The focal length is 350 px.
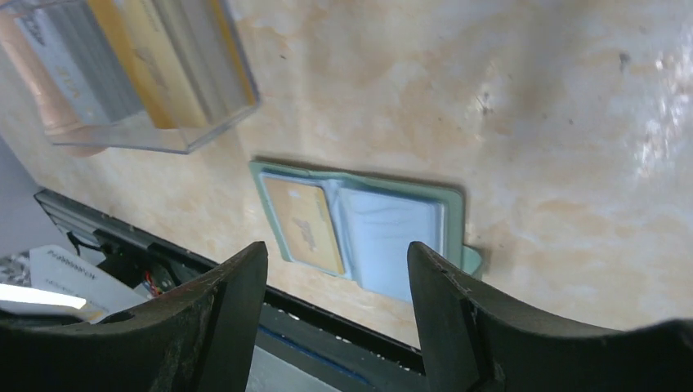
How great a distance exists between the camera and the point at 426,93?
0.173 meters

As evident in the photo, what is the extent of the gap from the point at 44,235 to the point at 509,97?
2.937 feet

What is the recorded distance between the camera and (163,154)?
0.338m

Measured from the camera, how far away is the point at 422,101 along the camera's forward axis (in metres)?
0.176

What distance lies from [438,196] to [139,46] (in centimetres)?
19.3

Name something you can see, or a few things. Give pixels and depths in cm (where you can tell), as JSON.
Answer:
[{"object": "orange card", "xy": [305, 224], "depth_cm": 27.0}, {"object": "clear box", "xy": [243, 97]}]

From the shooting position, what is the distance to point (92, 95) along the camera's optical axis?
0.271m

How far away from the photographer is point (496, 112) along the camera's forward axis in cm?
16.1

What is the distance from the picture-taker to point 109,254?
57.2 centimetres

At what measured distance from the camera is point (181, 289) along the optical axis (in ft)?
0.304

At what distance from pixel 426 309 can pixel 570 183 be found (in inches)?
3.90

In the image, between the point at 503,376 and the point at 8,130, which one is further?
the point at 8,130

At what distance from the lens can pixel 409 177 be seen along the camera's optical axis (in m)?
0.207

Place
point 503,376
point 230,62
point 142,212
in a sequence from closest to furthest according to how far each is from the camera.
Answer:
point 503,376, point 230,62, point 142,212

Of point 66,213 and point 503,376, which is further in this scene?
point 66,213

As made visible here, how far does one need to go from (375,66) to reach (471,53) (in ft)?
0.157

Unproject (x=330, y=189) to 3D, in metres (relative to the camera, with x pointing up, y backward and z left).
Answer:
(0.006, -0.235, 0.011)

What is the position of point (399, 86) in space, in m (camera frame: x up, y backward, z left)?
(0.057, -0.178, -0.026)
